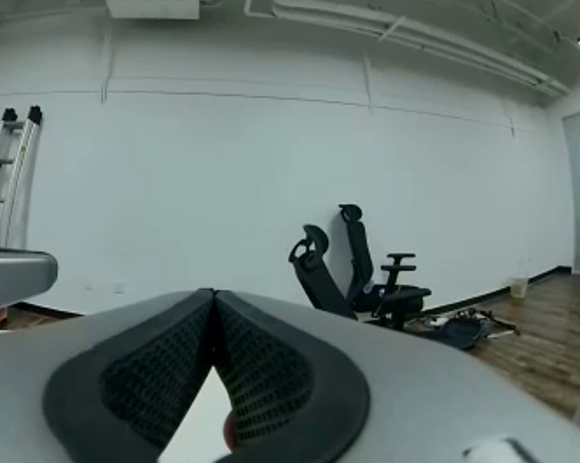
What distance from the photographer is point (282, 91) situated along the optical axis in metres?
1.364

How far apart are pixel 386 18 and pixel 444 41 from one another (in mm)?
482

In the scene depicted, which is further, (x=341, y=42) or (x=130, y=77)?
(x=341, y=42)

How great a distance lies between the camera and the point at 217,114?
127.6 centimetres

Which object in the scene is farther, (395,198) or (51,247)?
(395,198)

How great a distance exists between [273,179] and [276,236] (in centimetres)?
30.4

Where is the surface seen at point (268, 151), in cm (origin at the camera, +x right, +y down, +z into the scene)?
(-10.8, -42.6, 136.3)

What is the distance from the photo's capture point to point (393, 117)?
5.089ft

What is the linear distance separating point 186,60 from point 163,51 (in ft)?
0.509

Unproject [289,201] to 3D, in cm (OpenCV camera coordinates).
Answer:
(-0.2, -15.5, 140.8)

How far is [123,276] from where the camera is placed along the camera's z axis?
1.185m

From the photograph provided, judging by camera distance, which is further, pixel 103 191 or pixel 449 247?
pixel 449 247

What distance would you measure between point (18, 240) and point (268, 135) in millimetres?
1536

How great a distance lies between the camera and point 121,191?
1.156 metres

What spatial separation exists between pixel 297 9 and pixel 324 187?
96.6 centimetres

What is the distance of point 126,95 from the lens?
1.118 metres

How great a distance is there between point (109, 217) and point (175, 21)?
1243 millimetres

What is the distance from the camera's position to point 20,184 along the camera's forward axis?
969mm

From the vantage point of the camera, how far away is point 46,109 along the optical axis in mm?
975

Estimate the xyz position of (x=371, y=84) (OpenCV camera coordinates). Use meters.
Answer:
(0.550, -0.888, 1.503)

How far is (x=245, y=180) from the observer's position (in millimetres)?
1339
